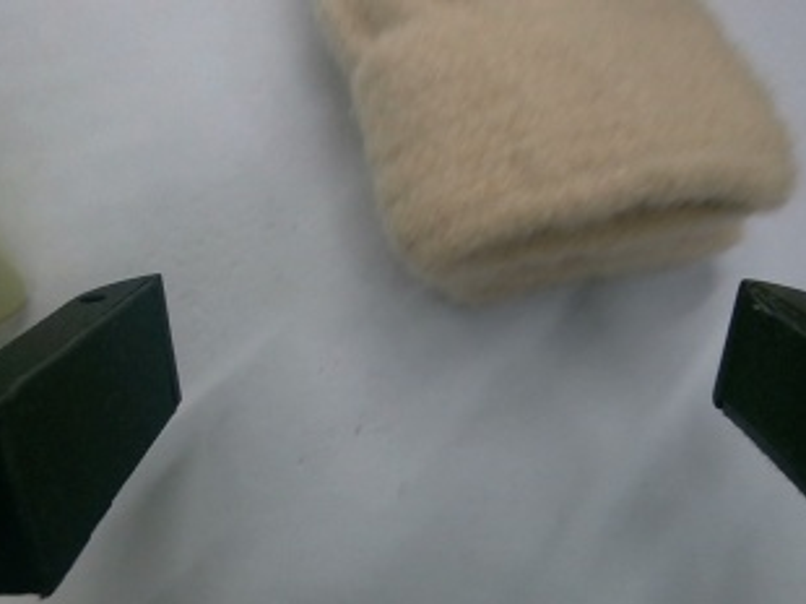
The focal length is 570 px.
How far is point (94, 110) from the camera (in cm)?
14.1
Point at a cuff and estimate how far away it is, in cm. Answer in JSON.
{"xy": [562, 157], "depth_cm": 8.8}
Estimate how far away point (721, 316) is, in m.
0.130
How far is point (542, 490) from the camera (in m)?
0.107
